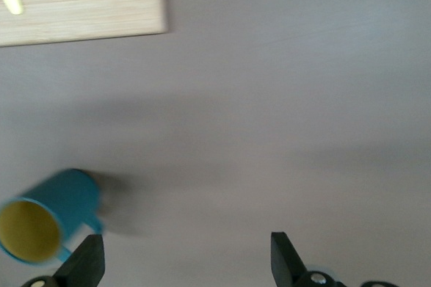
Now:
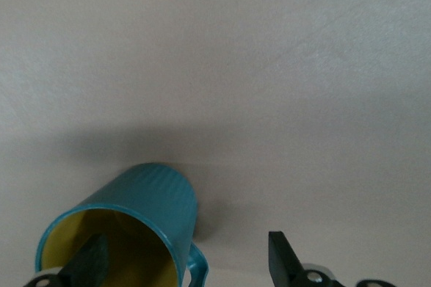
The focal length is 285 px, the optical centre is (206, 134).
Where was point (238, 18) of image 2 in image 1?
[116, 85]
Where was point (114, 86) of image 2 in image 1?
[45, 121]
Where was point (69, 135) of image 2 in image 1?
[20, 149]
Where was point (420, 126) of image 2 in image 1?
[224, 151]
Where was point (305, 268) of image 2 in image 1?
on the gripper
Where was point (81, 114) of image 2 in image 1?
[26, 137]
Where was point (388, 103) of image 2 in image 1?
[205, 138]
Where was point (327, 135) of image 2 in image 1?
[172, 155]
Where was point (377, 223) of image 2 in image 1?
[204, 206]
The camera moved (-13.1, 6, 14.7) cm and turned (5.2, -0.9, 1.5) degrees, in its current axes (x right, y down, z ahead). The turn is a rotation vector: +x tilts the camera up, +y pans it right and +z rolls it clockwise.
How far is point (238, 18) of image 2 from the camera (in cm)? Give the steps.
Same point in image 1: (116, 85)
Lens distortion: small
Corrected for the turn = (116, 85) rotated by (-5.2, 0.9, -1.5) degrees = (121, 114)
Disparity in x = 121 - 238 = -117 px
Pixels from centre = 121 - 206 = -85 px
Depth = (focal length * move right - pixels from centre * move ahead) / disparity = (285 * (-13.1) - (-85) * 14.7) / (-117) = (-3733.5 - (-1249.5)) / (-117) = -2484 / (-117) = 21.2 cm
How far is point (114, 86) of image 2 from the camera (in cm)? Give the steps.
Same point in image 1: (45, 121)
Lens distortion: small
Corrected for the turn = (45, 121) rotated by (-5.2, 0.9, -1.5) degrees = (51, 151)
Disparity in y = 151 - 86 = 65 px
Pixels from centre = 151 - 134 = 17 px
Depth = (focal length * move down - pixels from centre * move ahead) / disparity = (285 * 6 - 17 * 14.7) / 65 = (1710 - 249.9) / 65 = 1460.1 / 65 = 22.5 cm
